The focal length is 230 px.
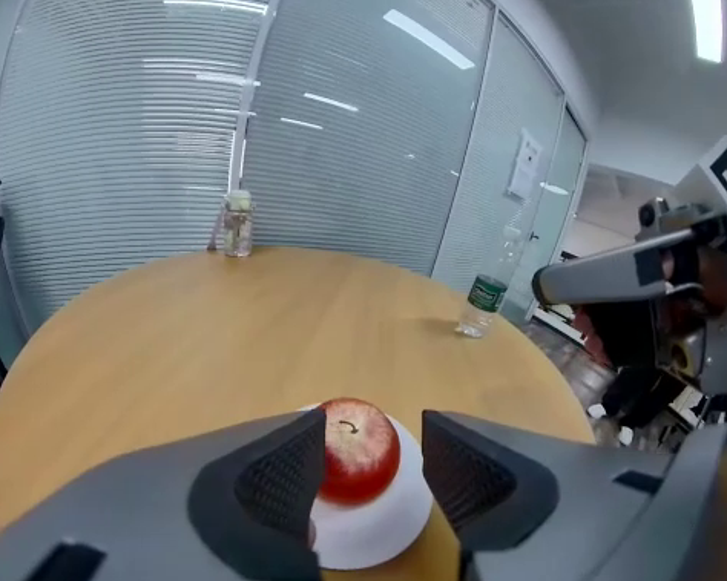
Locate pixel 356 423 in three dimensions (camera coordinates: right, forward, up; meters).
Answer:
(-0.005, 0.141, -0.090)

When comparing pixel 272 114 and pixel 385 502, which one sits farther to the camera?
pixel 272 114

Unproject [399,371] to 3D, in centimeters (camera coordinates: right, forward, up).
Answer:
(4.9, 30.2, -11.1)

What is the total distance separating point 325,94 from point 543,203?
82.11 inches

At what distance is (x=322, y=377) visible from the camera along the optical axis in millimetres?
266

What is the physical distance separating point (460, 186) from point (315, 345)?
127.8cm

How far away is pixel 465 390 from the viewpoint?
28.4 cm

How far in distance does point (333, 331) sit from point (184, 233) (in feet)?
2.448

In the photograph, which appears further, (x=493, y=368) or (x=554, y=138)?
(x=554, y=138)

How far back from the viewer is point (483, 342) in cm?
42.0

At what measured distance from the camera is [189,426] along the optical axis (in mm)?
167

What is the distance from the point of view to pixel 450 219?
4.182ft

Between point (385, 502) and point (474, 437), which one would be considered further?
point (385, 502)

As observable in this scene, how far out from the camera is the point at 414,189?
1.082 m

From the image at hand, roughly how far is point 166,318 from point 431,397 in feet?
1.339

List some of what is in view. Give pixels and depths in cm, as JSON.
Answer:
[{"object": "sheet", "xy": [523, 163], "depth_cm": 139.3}]

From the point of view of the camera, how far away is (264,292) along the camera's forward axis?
1.459ft

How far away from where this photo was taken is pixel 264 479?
5.2cm
